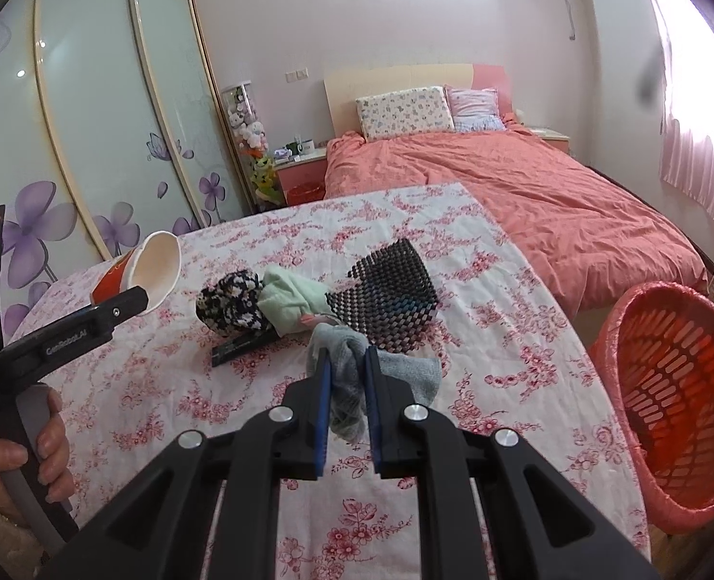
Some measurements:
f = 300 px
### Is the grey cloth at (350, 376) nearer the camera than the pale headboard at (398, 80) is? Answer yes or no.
yes

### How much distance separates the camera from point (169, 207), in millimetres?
roughly 1400 mm

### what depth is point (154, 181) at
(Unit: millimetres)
roughly 1267 mm

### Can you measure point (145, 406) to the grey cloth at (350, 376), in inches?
roughly 8.8 in

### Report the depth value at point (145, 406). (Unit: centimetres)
roughly 20.5 cm

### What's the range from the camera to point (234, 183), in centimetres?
roughly 222.1 cm

